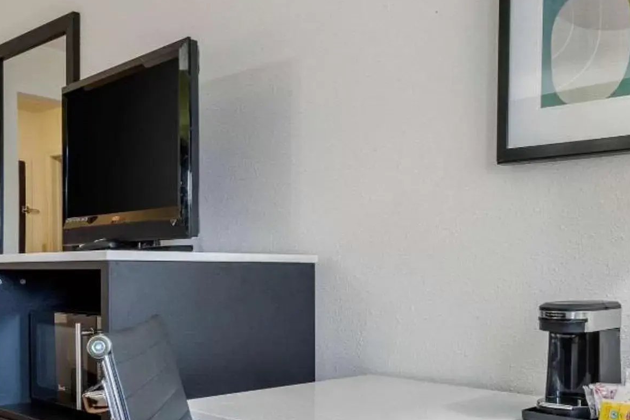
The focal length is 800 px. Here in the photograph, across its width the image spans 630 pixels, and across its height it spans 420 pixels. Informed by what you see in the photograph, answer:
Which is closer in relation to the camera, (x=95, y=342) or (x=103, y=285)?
(x=95, y=342)

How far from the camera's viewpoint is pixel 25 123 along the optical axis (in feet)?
11.7

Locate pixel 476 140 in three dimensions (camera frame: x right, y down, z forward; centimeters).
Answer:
(36, -15, 180)

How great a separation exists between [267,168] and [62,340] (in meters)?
0.73

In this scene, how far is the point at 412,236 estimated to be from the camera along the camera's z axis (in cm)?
191

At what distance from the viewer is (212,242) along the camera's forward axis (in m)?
2.48

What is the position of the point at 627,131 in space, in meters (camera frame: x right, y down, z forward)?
(0.59, -0.15, 1.52)

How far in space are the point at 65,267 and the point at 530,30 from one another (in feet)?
3.74

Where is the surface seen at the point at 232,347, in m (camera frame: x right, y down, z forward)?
(-0.19, 0.33, 1.87)

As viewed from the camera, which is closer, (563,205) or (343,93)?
(563,205)

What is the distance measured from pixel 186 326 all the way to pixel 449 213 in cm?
65

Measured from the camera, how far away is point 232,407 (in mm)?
1478

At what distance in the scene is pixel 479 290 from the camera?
5.77 feet

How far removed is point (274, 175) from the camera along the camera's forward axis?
229cm

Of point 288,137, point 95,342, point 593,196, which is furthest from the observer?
point 288,137

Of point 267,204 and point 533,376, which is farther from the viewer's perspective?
point 267,204

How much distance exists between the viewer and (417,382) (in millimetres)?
1811

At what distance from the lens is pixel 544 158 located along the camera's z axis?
5.35 ft

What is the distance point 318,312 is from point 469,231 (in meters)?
0.53

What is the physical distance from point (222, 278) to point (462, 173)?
23.7 inches

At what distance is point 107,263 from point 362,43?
33.7 inches

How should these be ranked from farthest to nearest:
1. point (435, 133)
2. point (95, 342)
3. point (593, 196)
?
point (435, 133), point (593, 196), point (95, 342)

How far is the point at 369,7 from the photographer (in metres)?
2.06
